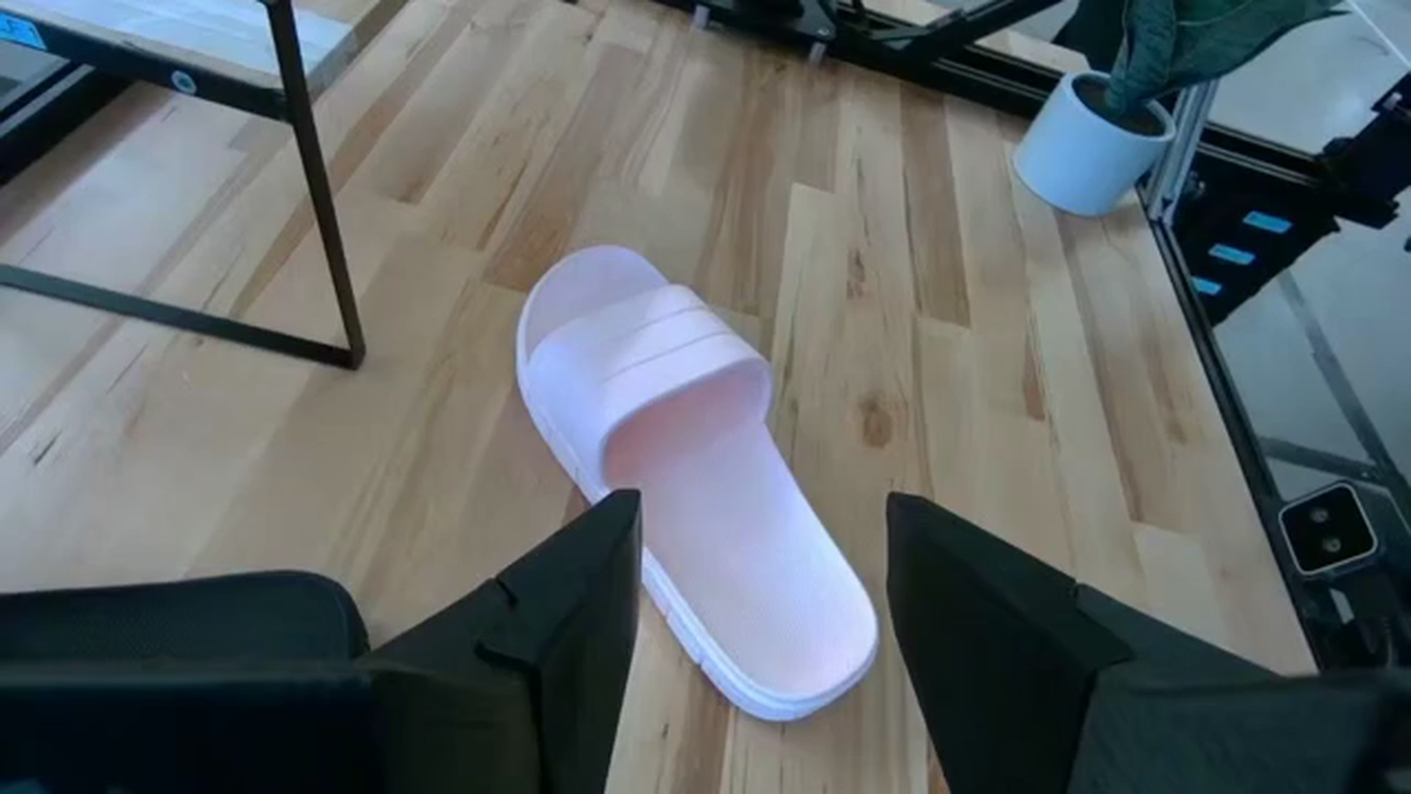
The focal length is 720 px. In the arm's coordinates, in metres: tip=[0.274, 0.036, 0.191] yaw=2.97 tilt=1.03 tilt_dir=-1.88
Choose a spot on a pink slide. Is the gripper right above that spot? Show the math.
Pink slide: at (695, 473)
Where the gripper would land: (618, 781)
Error right in the picture ~ 0.025 m
Error up in the picture ~ 0.133 m
Picture right, in the arm's axes = (cos(yaw), sin(yaw)) = (cos(2.97), sin(2.97)) = (-0.985, 0.171)
Picture up, in the arm's axes = (-sin(yaw), cos(yaw)) = (-0.171, -0.985)
Move = error right * picture right + error up * picture up = 0.025 * (-0.985, 0.171) + 0.133 * (-0.171, -0.985) = (-0.047, -0.127) m
Goal = tip + move = (0.274, 0.036) + (-0.047, -0.127) = (0.227, -0.091) m
Length of the move = sqrt((-0.047)**2 + (-0.127)**2) = 0.135 m
Lined up (within 0.02 m)? 0.135 >= 0.02, so no
